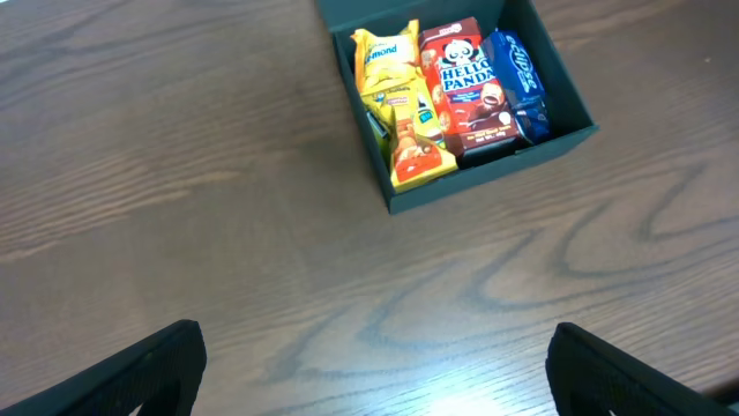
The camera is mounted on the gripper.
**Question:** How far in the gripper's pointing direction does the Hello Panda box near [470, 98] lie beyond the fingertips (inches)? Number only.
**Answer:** 12.6

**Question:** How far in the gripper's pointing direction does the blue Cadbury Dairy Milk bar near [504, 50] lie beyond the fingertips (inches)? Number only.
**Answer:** 13.3

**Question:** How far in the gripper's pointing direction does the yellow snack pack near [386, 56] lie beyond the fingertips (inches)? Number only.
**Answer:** 13.4

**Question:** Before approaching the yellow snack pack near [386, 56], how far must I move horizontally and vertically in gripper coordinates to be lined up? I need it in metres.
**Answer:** right 0.013, up 0.044

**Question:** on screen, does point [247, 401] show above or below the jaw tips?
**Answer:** below

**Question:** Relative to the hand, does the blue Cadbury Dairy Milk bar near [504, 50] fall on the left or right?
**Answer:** right

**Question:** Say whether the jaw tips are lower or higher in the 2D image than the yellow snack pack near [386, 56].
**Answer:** lower

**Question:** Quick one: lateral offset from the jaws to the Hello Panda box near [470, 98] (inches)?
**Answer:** right 3.9

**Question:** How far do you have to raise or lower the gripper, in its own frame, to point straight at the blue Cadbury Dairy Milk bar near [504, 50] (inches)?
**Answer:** up 2.0

